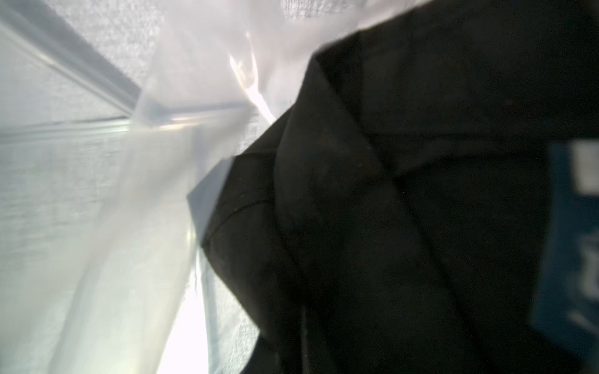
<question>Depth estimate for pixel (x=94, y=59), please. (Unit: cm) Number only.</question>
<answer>37.3</answer>
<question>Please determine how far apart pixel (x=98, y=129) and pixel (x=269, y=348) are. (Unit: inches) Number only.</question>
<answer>31.5</answer>
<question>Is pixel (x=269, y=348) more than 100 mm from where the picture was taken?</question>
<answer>no</answer>
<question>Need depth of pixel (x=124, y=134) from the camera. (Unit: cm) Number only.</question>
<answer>62.3</answer>
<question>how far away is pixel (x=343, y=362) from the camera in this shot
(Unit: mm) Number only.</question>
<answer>85</answer>
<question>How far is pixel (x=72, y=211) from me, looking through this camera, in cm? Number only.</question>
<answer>59.5</answer>
